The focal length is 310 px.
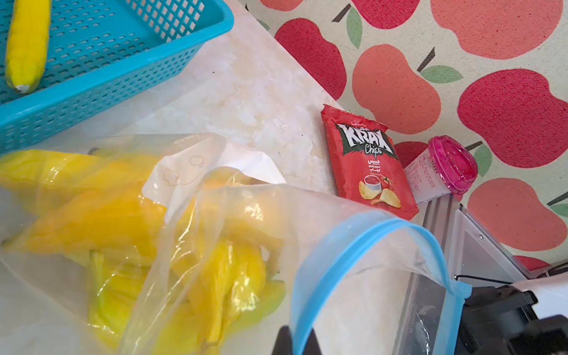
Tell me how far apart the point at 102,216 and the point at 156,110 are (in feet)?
0.73

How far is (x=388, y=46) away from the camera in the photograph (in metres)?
0.55

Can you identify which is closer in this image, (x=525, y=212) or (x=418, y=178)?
(x=418, y=178)

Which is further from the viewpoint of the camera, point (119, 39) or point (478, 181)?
point (478, 181)

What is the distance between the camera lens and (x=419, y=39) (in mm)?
520

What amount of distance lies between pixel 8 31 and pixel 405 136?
24.68 inches

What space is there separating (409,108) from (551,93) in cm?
21.8

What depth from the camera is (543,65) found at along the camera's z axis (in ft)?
1.48

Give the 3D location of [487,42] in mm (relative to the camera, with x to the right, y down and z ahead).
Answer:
(328, -203, 472)

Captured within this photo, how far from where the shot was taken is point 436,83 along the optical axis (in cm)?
54.3

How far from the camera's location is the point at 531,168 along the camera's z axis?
0.54 metres

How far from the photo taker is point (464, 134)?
56.7cm

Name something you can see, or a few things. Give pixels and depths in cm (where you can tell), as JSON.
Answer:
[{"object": "blue basket", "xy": [214, 16], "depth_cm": 37.7}, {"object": "zip-top bag", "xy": [244, 211]}, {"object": "bananas", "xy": [92, 224]}]

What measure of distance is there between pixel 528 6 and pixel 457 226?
1.219 ft

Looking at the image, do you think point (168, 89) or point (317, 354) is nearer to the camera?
point (317, 354)

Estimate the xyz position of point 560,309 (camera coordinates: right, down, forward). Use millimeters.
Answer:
(284, 127, 308)

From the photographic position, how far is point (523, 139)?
520 millimetres

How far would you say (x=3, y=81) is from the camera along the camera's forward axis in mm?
315
